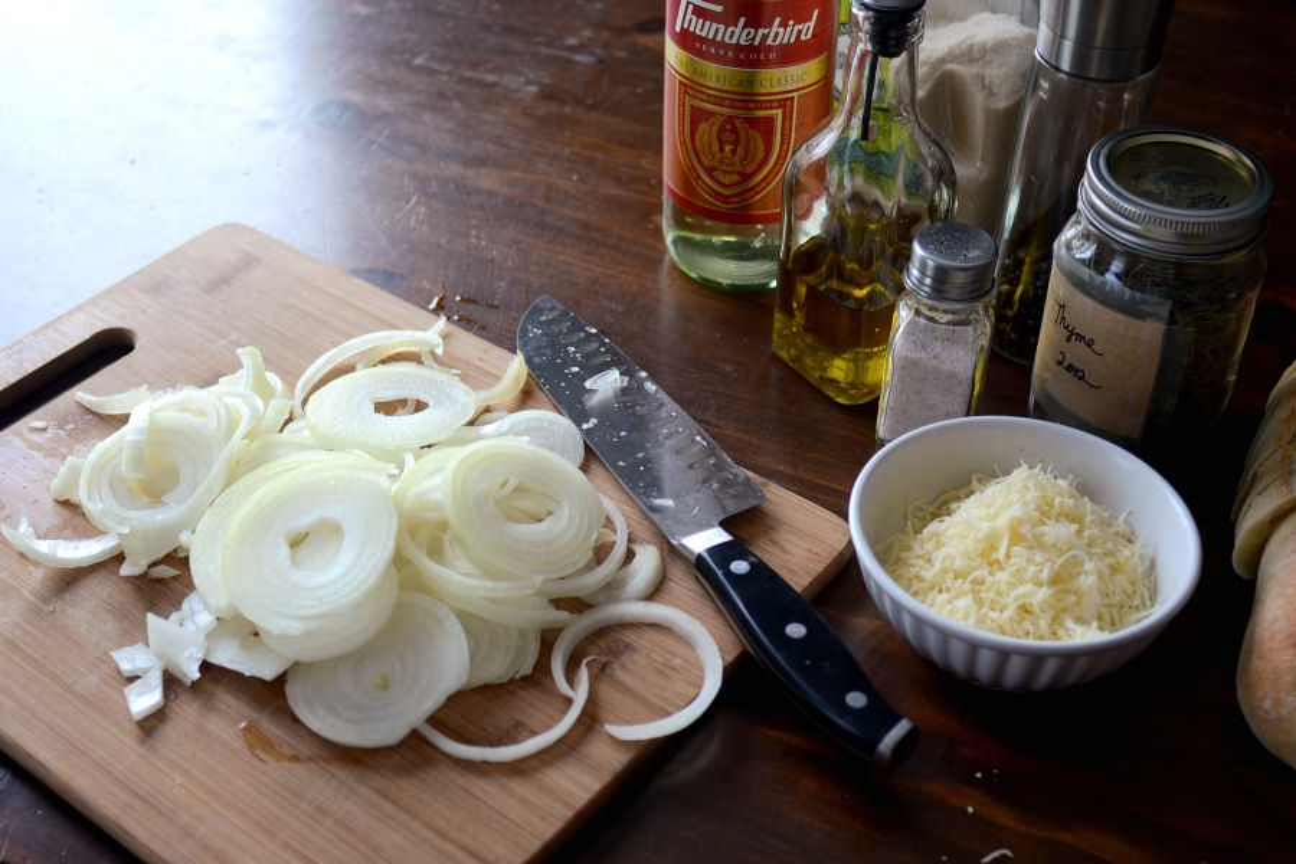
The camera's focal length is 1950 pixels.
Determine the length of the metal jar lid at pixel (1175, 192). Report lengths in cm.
around 6.8 cm
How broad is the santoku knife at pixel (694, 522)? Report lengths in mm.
around 38 mm
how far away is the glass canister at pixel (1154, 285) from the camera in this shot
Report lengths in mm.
around 710 mm
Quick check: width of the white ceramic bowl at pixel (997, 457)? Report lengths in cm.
around 12.9 cm
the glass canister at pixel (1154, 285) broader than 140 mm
no
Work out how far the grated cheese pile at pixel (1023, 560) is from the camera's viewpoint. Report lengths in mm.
around 681 mm
